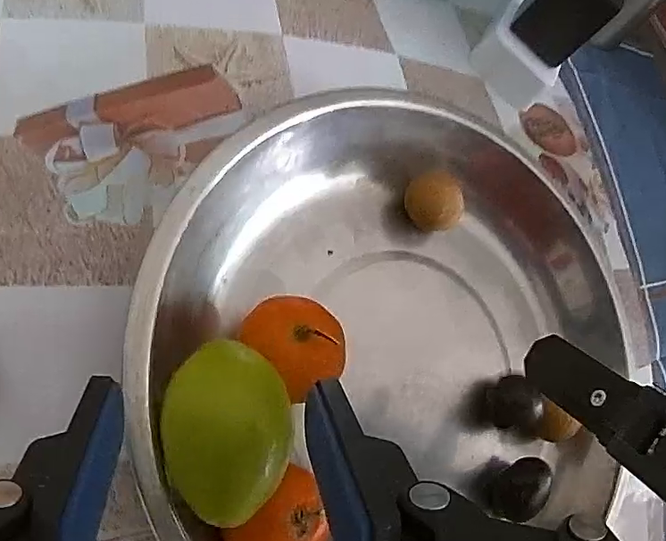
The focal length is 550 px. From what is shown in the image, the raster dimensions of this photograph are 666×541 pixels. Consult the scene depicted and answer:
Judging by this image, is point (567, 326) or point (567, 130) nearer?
point (567, 326)

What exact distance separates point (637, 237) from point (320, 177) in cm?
24.5

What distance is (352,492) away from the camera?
84 mm

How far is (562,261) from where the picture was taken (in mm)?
260

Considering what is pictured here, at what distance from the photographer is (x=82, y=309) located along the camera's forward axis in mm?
173

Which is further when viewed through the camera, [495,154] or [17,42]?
[495,154]

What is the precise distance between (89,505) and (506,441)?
20.3 centimetres

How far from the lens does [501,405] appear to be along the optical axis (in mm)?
222

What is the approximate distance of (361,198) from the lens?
23.6 cm

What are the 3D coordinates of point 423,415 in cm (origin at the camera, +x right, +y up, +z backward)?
(3.9, -5.9, -22.0)

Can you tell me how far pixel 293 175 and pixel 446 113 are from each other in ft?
0.25

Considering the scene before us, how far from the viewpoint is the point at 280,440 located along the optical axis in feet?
0.47

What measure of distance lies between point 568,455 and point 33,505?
0.24 meters

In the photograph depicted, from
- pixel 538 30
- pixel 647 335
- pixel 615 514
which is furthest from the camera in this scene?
pixel 647 335

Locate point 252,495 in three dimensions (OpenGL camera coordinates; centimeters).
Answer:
(-1.9, -6.0, -13.7)

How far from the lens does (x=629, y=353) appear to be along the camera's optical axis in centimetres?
24.4

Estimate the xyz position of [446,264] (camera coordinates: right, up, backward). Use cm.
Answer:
(5.3, 0.2, -24.8)

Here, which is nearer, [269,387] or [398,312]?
[269,387]

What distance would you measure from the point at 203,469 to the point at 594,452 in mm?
194

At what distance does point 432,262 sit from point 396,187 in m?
0.04

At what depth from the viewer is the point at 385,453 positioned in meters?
0.10

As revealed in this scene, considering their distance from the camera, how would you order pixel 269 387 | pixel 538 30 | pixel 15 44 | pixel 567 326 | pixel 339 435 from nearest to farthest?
pixel 339 435 < pixel 269 387 < pixel 15 44 < pixel 567 326 < pixel 538 30

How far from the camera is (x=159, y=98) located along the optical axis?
21.0cm
